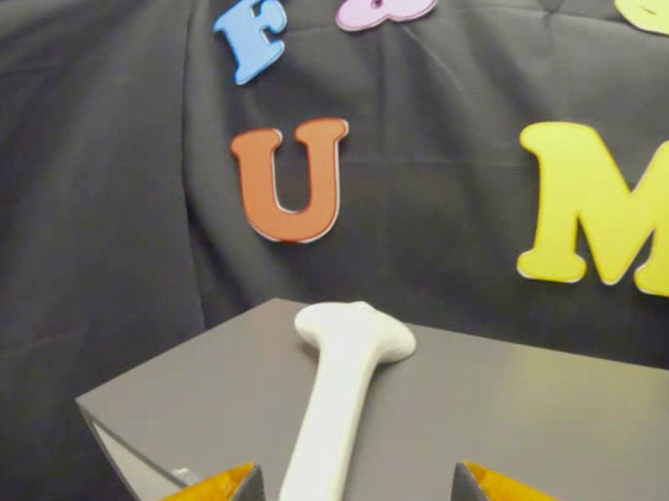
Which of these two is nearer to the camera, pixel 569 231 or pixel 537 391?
pixel 537 391

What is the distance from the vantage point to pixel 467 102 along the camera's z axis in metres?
0.557

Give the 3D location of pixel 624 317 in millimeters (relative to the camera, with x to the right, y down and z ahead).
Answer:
(480, 103, 500)

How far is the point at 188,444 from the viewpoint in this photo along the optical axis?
0.215m

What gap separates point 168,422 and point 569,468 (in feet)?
0.918

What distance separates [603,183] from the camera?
48.5 cm

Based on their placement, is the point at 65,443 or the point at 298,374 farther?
the point at 65,443

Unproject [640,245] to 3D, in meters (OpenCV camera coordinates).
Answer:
(0.478, -0.038, 0.470)

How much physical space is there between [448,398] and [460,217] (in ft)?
1.359

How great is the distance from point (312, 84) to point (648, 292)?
72.3 centimetres

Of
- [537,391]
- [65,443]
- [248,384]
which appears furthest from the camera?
[65,443]

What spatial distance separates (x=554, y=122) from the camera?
1.646 ft

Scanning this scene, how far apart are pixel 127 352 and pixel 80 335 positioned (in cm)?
12.7

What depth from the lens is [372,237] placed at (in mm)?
685

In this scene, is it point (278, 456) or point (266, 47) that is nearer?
point (278, 456)

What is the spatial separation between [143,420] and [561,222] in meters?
0.613

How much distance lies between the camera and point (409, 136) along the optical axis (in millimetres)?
615

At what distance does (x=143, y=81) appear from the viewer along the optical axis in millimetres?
707

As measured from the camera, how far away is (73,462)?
1.937ft

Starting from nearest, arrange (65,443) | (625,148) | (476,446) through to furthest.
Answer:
(476,446) → (625,148) → (65,443)

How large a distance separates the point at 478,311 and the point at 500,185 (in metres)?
0.249

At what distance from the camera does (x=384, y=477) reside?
0.599 ft

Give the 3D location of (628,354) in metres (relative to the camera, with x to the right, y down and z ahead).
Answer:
(0.514, 0.182, 0.505)
